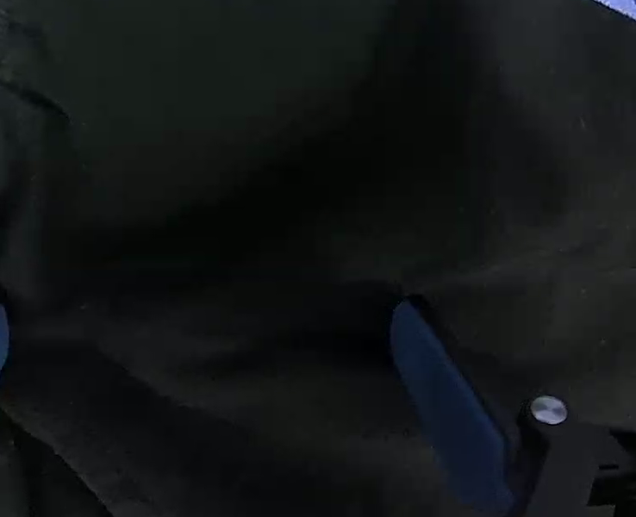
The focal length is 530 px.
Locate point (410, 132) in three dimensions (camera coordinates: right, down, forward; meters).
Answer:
(0.024, -0.031, 0.132)

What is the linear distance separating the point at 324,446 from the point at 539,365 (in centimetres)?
6.5

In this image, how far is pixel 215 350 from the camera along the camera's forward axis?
12.1 cm

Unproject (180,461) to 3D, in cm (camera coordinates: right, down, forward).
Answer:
(-3.0, 4.9, 11.8)

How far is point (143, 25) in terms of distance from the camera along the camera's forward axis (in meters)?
0.11

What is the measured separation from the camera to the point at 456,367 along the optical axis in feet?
0.32

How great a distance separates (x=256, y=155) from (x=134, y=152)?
28 millimetres

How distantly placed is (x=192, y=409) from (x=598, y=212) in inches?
4.88

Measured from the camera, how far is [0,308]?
101 mm

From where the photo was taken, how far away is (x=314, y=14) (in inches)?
4.85

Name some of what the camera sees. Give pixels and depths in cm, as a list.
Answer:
- black pants (240,124): 11.7 cm

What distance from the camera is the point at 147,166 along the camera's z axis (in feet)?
0.37

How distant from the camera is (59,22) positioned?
0.347ft

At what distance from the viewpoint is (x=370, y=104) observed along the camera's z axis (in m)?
0.13
